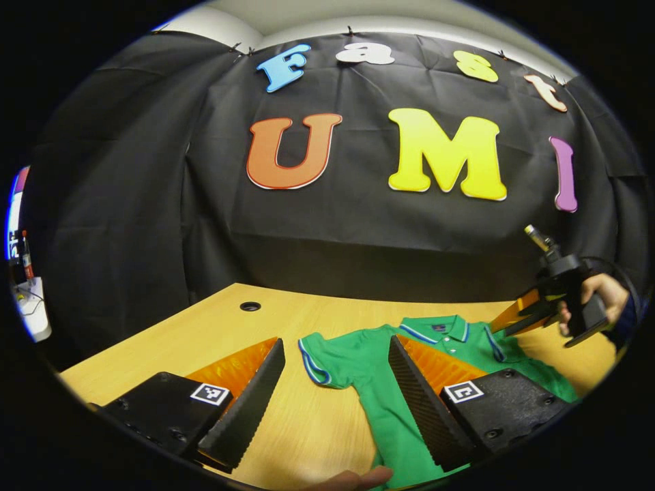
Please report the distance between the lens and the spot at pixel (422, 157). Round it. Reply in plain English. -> Maybe 0.49 meters.
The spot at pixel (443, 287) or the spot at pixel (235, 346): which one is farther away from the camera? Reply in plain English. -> The spot at pixel (443, 287) lies farther out.
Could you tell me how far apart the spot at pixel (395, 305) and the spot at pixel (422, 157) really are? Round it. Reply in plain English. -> Estimated: 0.45 meters.
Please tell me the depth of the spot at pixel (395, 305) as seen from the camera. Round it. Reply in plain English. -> Its depth is about 0.53 meters.
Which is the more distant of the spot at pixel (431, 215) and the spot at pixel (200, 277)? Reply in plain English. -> That's the spot at pixel (200, 277).
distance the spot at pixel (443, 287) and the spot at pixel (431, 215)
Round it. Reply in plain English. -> About 0.22 meters apart.
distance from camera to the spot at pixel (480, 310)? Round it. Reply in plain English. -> Somewhere near 0.45 meters.
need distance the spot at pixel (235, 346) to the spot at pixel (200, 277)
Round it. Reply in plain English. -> Looks like 0.46 meters.
